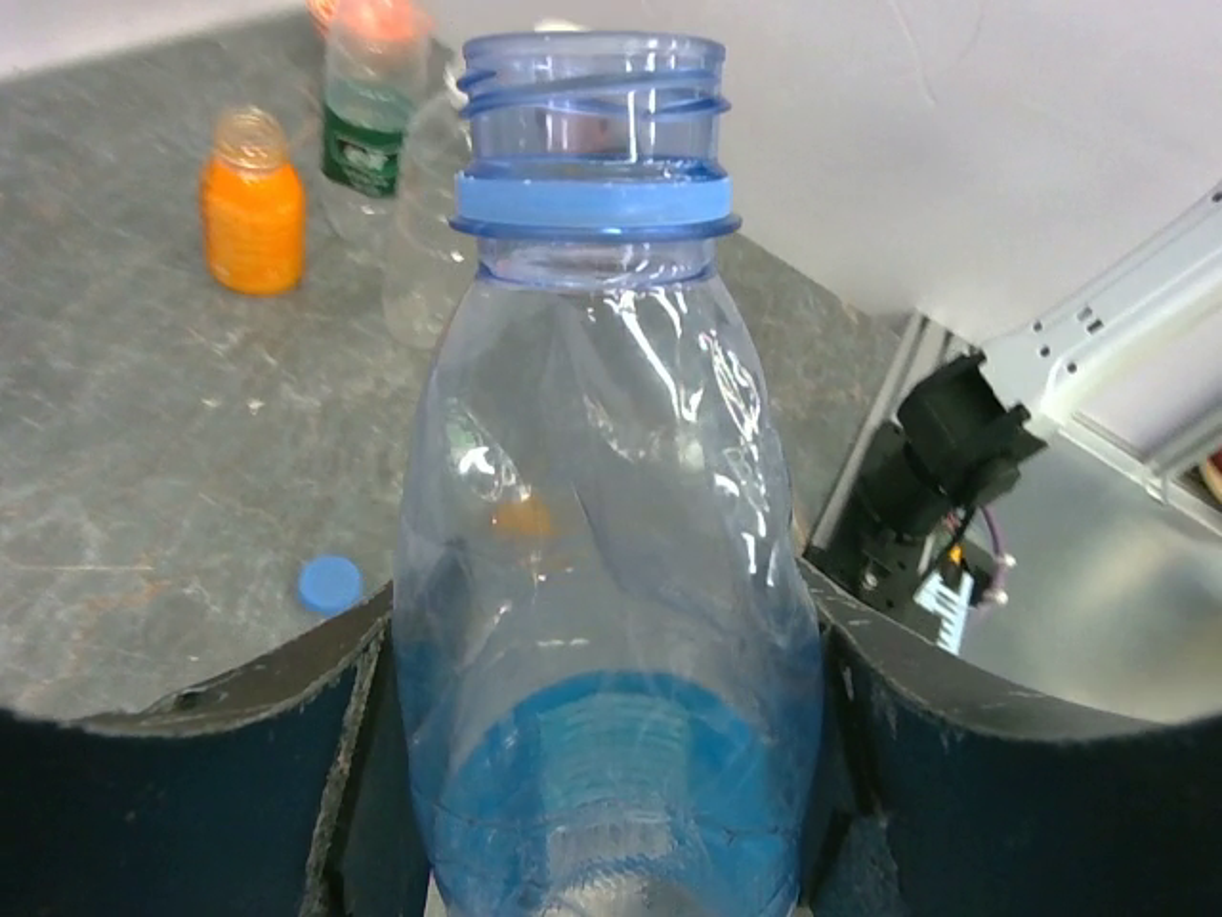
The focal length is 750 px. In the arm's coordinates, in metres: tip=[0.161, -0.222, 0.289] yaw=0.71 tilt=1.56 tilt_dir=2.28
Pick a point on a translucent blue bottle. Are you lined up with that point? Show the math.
Translucent blue bottle: pixel (608, 631)
Spot straight below the gripper: (439, 849)
Offset right in the image ~ -0.015 m, ignoring height (the point only appears right of the landing spot because of the viewpoint)
Offset up in the image ~ -0.041 m, ignoring height (the point only appears above the landing spot because of the viewpoint)
Image right, in the arm's axes = (cos(yaw), sin(yaw)) = (cos(0.71), sin(0.71)) = (0.758, 0.652)
Image up, in the arm's axes = (-sin(yaw), cos(yaw)) = (-0.652, 0.758)
Move = offset right * image right + offset up * image up = -0.015 * (0.758, 0.652) + (-0.041) * (-0.652, 0.758) = (0.015, -0.041) m
Target = tip + move = (0.161, -0.222) + (0.015, -0.041) = (0.176, -0.263) m
Length of the move = sqrt(0.015**2 + (-0.041)**2) = 0.044 m
Lined up (within 0.02 m)? 0.044 >= 0.02, so no
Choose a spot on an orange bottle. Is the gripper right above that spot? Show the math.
Orange bottle: pixel (252, 195)
Spot straight below the gripper: (439, 849)
Offset right in the image ~ -0.178 m
Offset up in the image ~ 0.342 m
Image right, in the arm's axes = (cos(yaw), sin(yaw)) = (cos(0.71), sin(0.71)) = (0.758, 0.652)
Image up, in the arm's axes = (-sin(yaw), cos(yaw)) = (-0.652, 0.758)
Move = offset right * image right + offset up * image up = -0.178 * (0.758, 0.652) + 0.342 * (-0.652, 0.758) = (-0.358, 0.143) m
Target = tip + move = (0.161, -0.222) + (-0.358, 0.143) = (-0.197, -0.079) m
Length of the move = sqrt((-0.358)**2 + 0.143**2) = 0.386 m
Lined up (within 0.02 m)? 0.386 >= 0.02, so no
